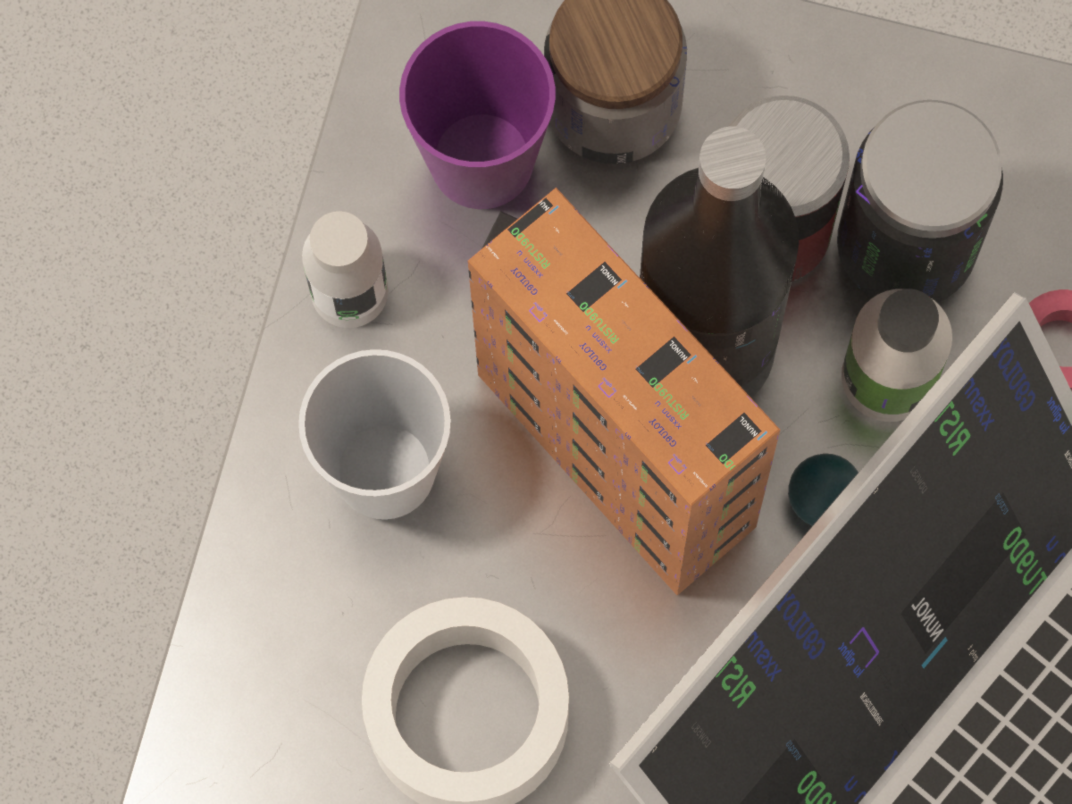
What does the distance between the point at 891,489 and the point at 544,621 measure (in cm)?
23.4

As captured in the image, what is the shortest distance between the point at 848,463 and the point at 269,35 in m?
1.071

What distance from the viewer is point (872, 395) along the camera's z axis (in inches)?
67.72

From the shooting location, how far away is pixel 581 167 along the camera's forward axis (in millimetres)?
1798

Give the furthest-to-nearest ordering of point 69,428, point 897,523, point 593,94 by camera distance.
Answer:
point 69,428, point 593,94, point 897,523

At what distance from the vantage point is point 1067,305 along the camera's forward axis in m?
1.755

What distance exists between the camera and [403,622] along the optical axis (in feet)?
5.516

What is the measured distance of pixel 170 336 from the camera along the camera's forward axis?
2.596 m

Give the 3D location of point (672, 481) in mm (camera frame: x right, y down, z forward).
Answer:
(64, 38, 1542)

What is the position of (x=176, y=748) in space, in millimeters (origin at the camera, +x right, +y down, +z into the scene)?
(-189, 182, 1713)

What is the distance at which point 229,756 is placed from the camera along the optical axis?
1.712 m

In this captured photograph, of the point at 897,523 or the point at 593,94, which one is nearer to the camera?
the point at 897,523

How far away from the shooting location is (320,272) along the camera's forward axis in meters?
1.707

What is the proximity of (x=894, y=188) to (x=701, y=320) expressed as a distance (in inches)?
5.33

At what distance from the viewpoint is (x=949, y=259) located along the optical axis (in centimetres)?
169.3

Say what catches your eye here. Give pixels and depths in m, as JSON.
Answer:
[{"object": "cup", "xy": [478, 110], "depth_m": 1.798}, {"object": "jar", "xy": [920, 200], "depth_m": 1.655}]

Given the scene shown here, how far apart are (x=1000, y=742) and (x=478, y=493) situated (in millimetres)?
305

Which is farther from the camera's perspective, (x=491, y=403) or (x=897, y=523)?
(x=491, y=403)
